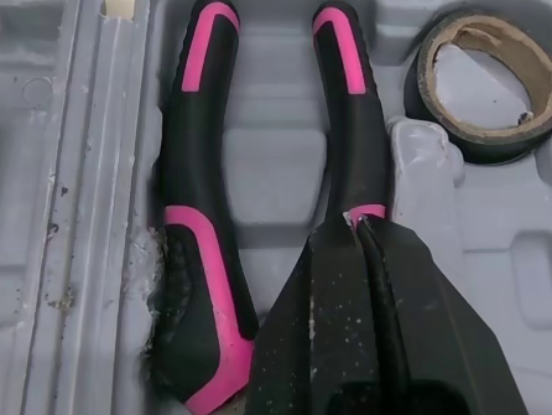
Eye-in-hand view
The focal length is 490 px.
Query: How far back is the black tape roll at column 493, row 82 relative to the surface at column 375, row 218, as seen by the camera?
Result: 3.4 cm
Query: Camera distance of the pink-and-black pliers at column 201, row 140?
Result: 11.1 cm
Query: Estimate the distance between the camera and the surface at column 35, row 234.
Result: 10.2 cm
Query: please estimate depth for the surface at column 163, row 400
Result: 10.3 cm
